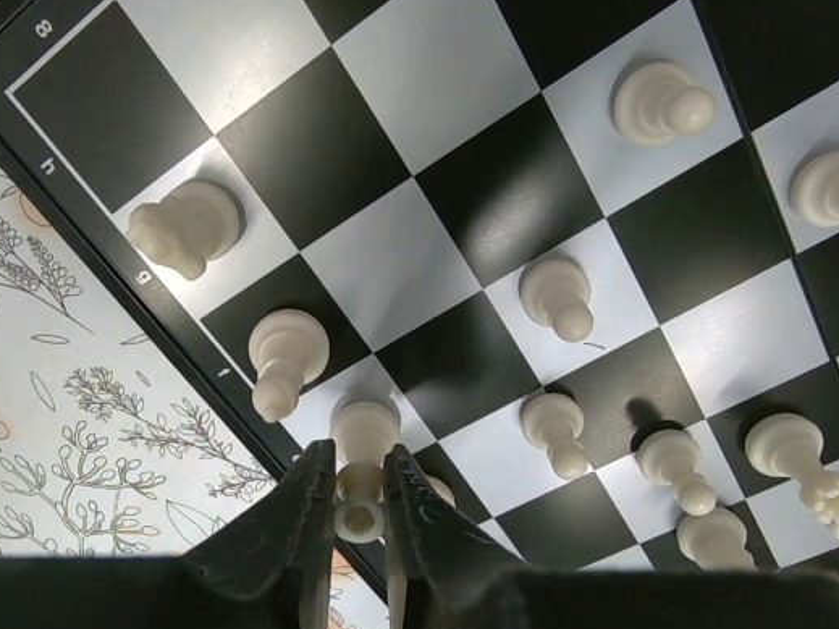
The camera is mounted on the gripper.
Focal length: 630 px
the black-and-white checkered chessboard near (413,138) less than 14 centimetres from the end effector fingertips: Yes
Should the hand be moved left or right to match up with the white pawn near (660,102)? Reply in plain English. Confirmed: right.
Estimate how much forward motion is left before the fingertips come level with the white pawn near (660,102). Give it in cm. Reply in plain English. Approx. 3.4 centimetres.
